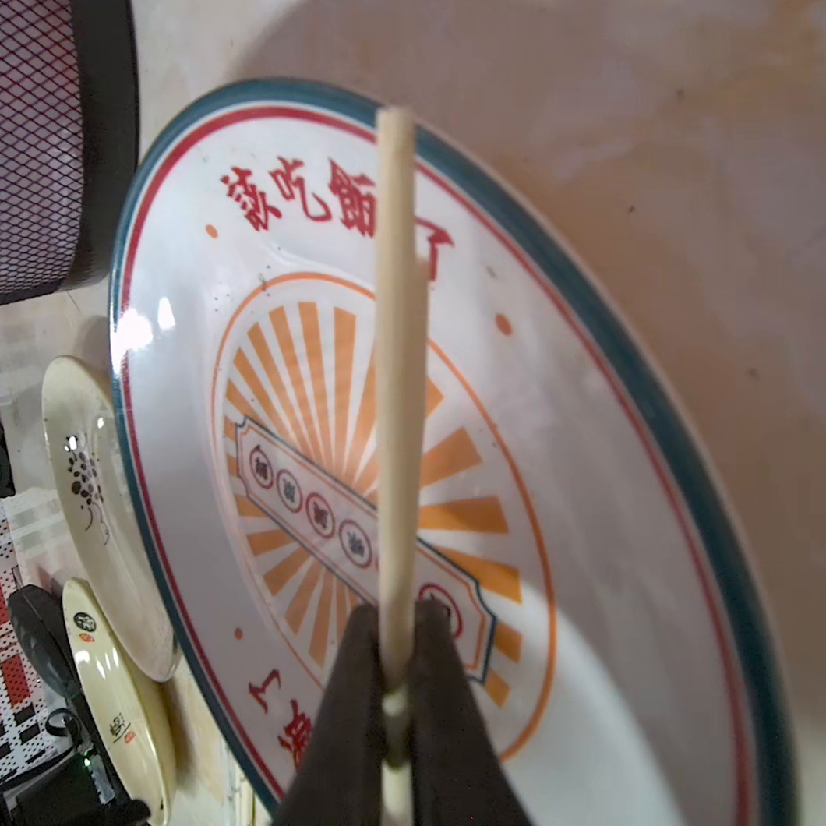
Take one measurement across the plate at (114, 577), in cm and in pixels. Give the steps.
Actual size ≈ 15.6 cm
Opposite edges: (60, 356), (144, 673)
Apparent size = √((144 - 60)² + (673 - 356)²) = 328 px
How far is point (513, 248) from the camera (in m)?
0.069
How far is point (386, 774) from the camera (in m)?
0.079
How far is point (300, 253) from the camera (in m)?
0.126
